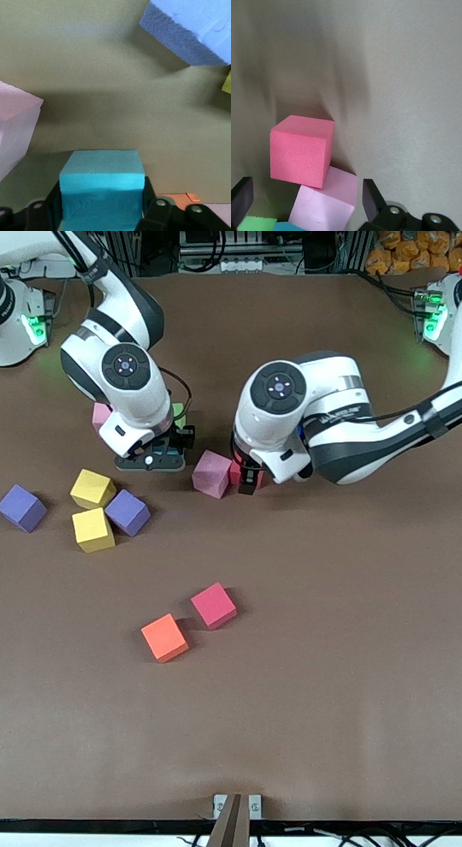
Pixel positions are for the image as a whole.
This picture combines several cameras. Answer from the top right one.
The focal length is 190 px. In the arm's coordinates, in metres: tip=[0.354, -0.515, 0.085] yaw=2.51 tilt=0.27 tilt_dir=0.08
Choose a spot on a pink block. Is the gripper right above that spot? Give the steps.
Pink block: at (325, 207)
Spot straight below the gripper: (317, 167)
Offset right in the image ~ 0.008 m
Offset up in the image ~ -0.050 m
Image right, in the arm's axes = (cos(yaw), sin(yaw)) = (cos(2.51), sin(2.51)) = (-0.807, 0.590)
Image up, in the arm's axes = (-sin(yaw), cos(yaw)) = (-0.590, -0.807)
Move = offset right * image right + offset up * image up = 0.008 * (-0.807, 0.590) + (-0.050) * (-0.590, -0.807) = (0.023, 0.045) m
Goal = tip + move = (0.354, -0.515) + (0.023, 0.045) = (0.377, -0.470) m
Length of the move = sqrt(0.023**2 + 0.045**2) = 0.051 m
Lined up (within 0.02 m)? 0.051 >= 0.02, so no
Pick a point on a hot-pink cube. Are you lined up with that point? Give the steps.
Hot-pink cube: at (301, 149)
Spot straight below the gripper: (317, 167)
Offset right in the image ~ -0.016 m
Offset up in the image ~ 0.019 m
Image right, in the arm's axes = (cos(yaw), sin(yaw)) = (cos(2.51), sin(2.51)) = (-0.807, 0.590)
Image up, in the arm's axes = (-sin(yaw), cos(yaw)) = (-0.590, -0.807)
Move = offset right * image right + offset up * image up = -0.016 * (-0.807, 0.590) + 0.019 * (-0.590, -0.807) = (0.002, -0.025) m
Goal = tip + move = (0.354, -0.515) + (0.002, -0.025) = (0.356, -0.540) m
Length of the move = sqrt(0.002**2 + (-0.025)**2) = 0.025 m
Lined up (within 0.02 m)? 0.025 >= 0.02, so no
